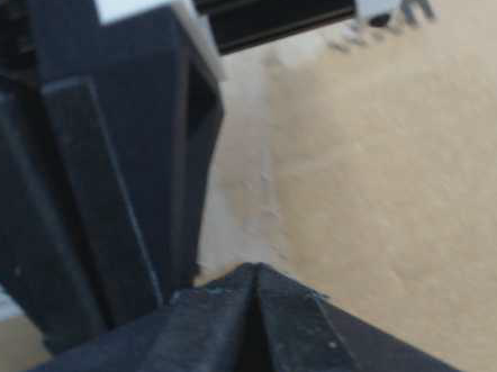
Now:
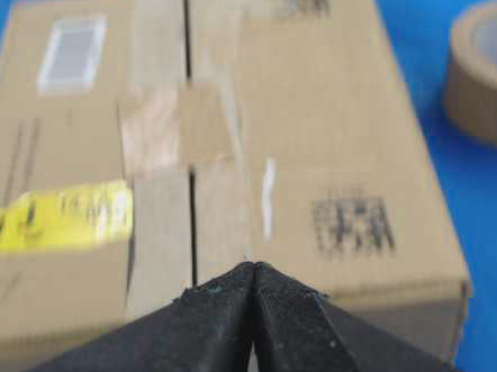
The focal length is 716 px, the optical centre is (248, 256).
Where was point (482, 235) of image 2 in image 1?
out of view
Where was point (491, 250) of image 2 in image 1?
out of view
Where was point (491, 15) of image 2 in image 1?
out of view
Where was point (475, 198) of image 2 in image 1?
out of view
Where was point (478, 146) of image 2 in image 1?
out of view
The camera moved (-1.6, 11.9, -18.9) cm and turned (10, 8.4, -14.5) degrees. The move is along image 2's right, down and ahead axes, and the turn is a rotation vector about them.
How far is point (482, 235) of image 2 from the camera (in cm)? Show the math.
In image 1: out of view, so can't triangulate
Depth ≈ 40.1 cm
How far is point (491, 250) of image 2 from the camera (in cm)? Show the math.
In image 1: out of view, so can't triangulate
Depth ≈ 39.3 cm
